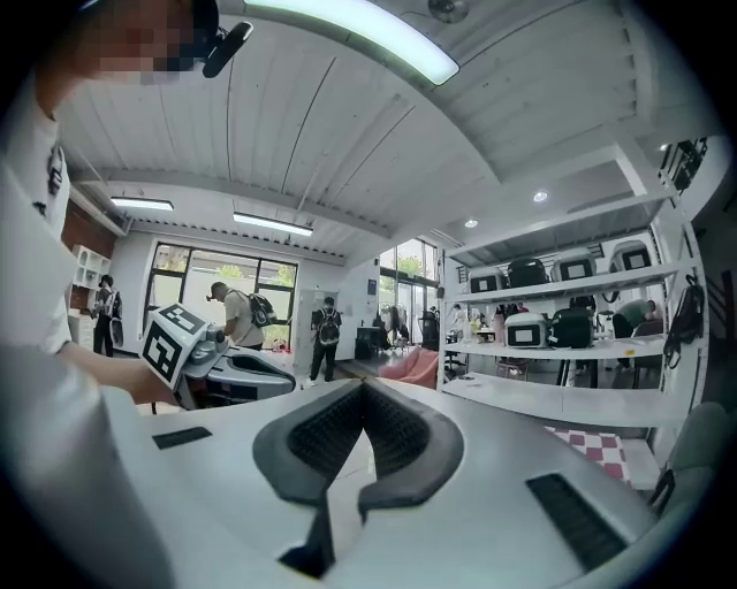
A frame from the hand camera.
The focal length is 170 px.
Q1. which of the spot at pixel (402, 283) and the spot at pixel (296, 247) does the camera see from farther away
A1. the spot at pixel (402, 283)

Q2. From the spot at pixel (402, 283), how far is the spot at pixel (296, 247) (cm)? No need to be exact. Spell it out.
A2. three hundred fifty-seven centimetres

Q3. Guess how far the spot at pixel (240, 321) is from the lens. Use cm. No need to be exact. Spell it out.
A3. one hundred fifty-six centimetres

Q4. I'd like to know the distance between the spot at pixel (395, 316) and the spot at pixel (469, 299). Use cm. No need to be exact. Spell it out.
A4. three hundred eighty-three centimetres

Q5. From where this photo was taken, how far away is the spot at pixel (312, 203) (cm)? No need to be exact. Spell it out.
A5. two hundred thirty-one centimetres

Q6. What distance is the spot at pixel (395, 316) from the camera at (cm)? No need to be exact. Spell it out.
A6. five hundred five centimetres

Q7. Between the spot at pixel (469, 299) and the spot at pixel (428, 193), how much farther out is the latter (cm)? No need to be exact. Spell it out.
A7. eighty centimetres

